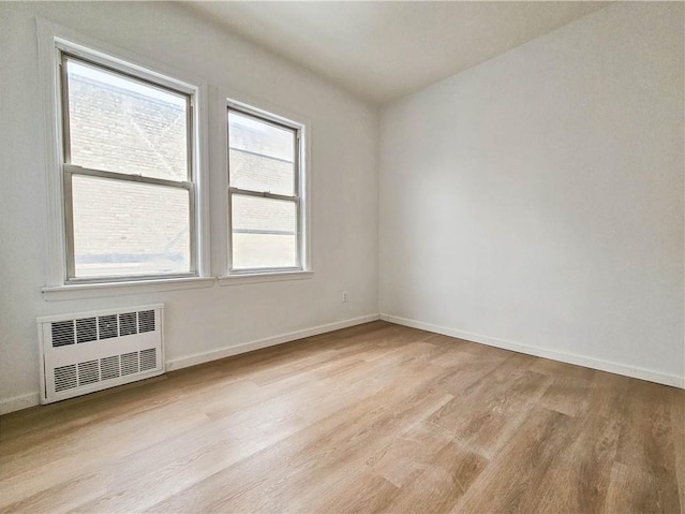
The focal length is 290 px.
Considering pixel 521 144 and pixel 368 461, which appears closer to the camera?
pixel 368 461

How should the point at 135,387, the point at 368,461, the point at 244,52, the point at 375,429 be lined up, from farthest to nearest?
the point at 244,52 > the point at 135,387 > the point at 375,429 > the point at 368,461

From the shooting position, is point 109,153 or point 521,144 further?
point 521,144

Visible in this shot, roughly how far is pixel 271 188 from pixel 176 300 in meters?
1.41

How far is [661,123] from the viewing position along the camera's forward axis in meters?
2.16

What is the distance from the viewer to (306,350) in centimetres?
287

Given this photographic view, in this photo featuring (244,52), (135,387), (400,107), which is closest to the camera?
(135,387)

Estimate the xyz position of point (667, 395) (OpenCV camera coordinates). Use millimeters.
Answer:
(2228, 949, 2023)

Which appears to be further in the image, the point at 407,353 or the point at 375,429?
the point at 407,353

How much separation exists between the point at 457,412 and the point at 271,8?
323 centimetres

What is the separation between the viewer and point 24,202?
1.78 meters

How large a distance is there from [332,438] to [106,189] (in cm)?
225

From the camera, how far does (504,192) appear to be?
2.94m

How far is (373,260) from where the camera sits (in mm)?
4071

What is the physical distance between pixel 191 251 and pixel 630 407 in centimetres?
334

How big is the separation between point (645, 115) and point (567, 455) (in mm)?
2464

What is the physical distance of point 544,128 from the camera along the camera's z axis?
268 cm

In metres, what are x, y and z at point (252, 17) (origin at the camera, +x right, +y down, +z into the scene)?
(-0.75, -1.98, 2.44)

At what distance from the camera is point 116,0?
206cm

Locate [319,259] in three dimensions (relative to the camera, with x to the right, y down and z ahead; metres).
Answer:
(-0.27, 0.03, 3.43)

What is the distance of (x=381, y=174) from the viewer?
4.04 meters

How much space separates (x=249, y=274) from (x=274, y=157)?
126 centimetres

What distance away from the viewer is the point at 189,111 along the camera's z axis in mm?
2485
